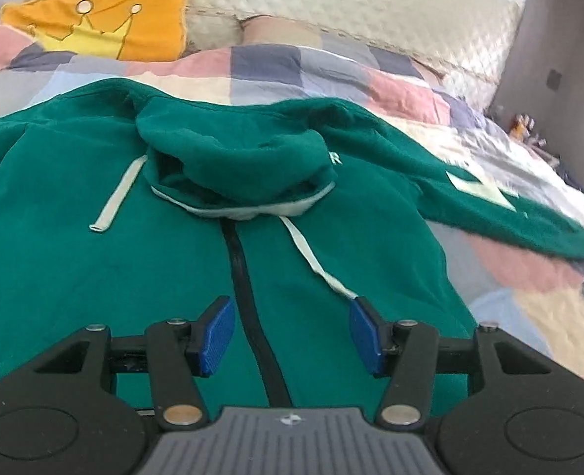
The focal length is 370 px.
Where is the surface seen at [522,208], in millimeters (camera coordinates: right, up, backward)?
(445, 50, -626)

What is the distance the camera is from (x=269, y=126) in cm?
53.6

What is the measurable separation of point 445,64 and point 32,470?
4.739ft

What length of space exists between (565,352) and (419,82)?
2.765 ft

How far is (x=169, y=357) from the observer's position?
84mm

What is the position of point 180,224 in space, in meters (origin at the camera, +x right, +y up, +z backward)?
(-0.111, 0.012, -0.362)

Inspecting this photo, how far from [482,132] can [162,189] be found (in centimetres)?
87.6

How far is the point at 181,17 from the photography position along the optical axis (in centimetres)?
90.8

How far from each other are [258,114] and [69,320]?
411 mm

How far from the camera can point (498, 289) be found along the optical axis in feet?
1.36

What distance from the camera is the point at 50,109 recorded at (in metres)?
0.47

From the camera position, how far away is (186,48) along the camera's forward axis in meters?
1.02

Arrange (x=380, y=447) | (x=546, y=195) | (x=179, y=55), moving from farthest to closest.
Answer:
(x=179, y=55)
(x=546, y=195)
(x=380, y=447)

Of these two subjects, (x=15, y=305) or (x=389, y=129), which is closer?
(x=15, y=305)

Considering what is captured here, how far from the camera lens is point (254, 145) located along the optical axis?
495mm

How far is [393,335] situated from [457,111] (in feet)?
3.31

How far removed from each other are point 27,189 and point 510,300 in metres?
0.56

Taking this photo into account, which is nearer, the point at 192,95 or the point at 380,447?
the point at 380,447

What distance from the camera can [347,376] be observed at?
0.801ft

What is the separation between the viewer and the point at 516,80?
4.196 ft

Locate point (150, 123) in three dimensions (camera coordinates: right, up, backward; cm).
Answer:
(-18.1, 14.3, -43.9)

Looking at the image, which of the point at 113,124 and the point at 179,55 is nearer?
the point at 113,124

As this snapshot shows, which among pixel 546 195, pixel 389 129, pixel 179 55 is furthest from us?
pixel 179 55
